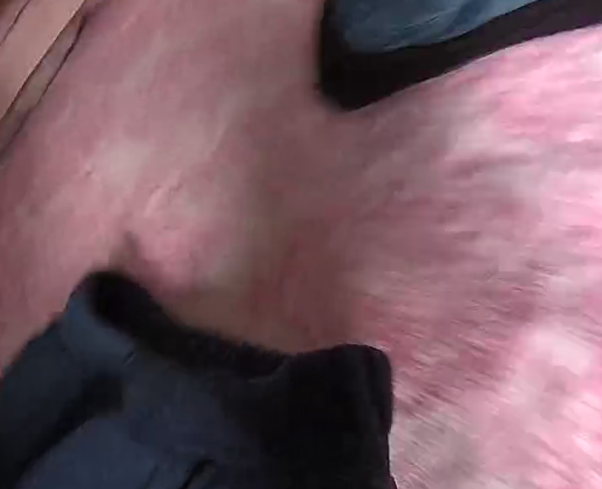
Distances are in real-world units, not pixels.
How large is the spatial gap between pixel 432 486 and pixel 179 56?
1.248 feet

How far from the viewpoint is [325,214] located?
0.947 ft

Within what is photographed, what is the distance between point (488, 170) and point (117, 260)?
241 millimetres

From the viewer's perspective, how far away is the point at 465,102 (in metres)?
0.266

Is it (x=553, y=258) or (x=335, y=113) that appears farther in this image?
(x=335, y=113)

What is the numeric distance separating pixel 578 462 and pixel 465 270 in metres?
0.086

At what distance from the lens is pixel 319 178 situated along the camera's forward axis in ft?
0.992

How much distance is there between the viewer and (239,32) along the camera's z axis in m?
0.426

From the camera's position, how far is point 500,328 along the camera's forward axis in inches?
8.32

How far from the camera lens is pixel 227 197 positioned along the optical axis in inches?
13.47

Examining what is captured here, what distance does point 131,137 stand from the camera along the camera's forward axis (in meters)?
0.453

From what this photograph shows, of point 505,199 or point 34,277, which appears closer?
point 505,199

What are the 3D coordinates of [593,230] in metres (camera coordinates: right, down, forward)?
(0.103, -0.008, 0.205)

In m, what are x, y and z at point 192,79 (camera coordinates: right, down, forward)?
(-0.077, -0.120, 0.433)

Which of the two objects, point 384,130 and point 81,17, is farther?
point 81,17

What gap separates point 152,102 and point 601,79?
33.0 cm

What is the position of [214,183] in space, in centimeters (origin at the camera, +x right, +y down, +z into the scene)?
(-4.9, -3.5, 35.5)

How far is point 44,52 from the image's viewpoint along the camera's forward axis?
663mm

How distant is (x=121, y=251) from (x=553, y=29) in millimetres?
281

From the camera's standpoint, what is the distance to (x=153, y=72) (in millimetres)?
486

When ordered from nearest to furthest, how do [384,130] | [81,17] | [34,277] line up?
[384,130]
[34,277]
[81,17]

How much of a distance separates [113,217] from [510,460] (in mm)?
313

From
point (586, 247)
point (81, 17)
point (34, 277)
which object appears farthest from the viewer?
point (81, 17)
